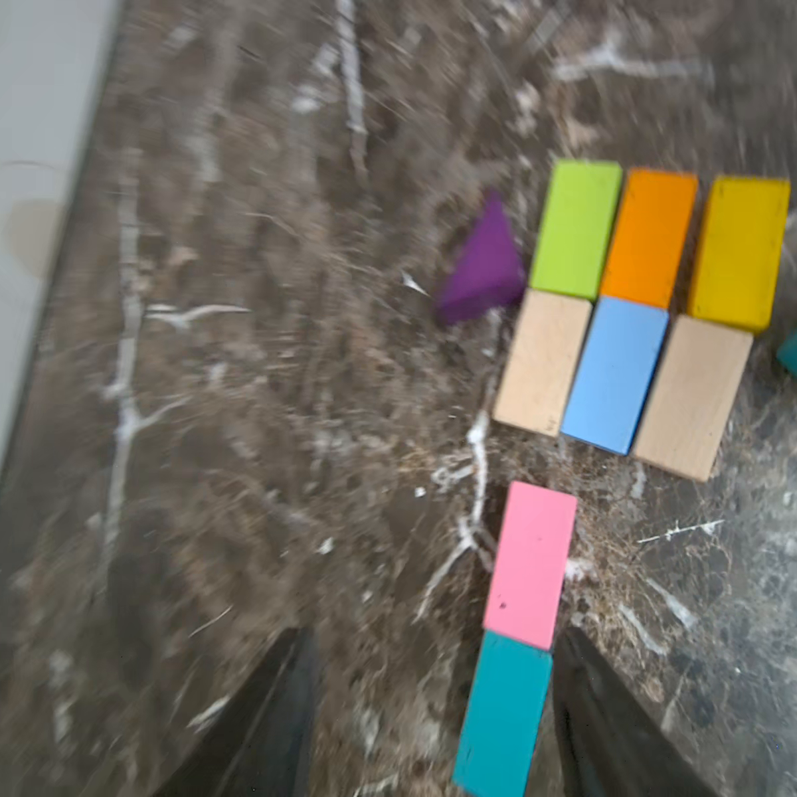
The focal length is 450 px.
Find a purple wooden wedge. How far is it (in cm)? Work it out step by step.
Location: (479, 265)
Opposite edges: (460, 252), (525, 287)
Apparent size = sqrt((525 - 460)^2 + (287 - 252)^2) = 74 px
Real size: about 3.3 cm
Distance = focal length * real size / apparent size = 450 * 3.3 / 74 = 20.1 cm
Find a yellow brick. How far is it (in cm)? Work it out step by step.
Location: (740, 252)
Opposite edges: (726, 326), (752, 177)
Apparent size = sqrt((752 - 726)^2 + (326 - 177)^2) = 151 px
Real size: about 6.3 cm
Distance = focal length * real size / apparent size = 450 * 6.3 / 151 = 18.8 cm
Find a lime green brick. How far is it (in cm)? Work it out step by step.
Location: (576, 228)
Opposite edges: (562, 294), (589, 161)
Apparent size = sqrt((589 - 562)^2 + (294 - 161)^2) = 136 px
Real size: about 6.2 cm
Distance = focal length * real size / apparent size = 450 * 6.2 / 136 = 20.5 cm
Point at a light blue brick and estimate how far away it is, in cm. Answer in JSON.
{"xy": [616, 377], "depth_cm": 19.3}
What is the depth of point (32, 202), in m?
0.33
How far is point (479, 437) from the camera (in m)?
0.22
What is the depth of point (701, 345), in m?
0.19
